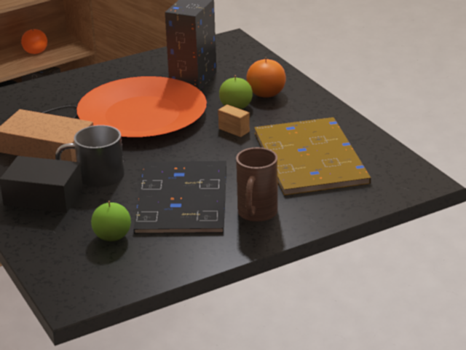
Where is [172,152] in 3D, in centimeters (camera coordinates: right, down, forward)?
(-11.3, -4.3, 211.4)

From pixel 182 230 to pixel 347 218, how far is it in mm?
281

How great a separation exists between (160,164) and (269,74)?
1.096 ft

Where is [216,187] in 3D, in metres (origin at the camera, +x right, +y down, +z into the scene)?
(-0.029, 0.022, 1.983)

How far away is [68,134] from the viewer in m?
2.087

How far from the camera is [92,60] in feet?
10.922

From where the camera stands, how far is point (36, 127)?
2115 millimetres

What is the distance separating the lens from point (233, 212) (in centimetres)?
193.1

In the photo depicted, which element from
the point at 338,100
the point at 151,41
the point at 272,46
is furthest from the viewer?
the point at 272,46

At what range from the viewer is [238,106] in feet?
7.299

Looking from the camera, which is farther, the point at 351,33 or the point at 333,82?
the point at 351,33

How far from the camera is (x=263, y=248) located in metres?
1.838

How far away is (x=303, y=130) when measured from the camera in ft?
7.046

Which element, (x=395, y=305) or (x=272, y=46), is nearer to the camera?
(x=395, y=305)

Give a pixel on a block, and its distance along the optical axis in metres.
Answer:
(234, 120), 2.148 metres

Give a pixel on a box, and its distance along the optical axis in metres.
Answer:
[191,41], 2.270 metres

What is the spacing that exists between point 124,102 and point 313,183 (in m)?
0.498

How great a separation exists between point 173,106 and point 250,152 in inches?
15.63

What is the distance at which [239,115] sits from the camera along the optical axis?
7.024ft
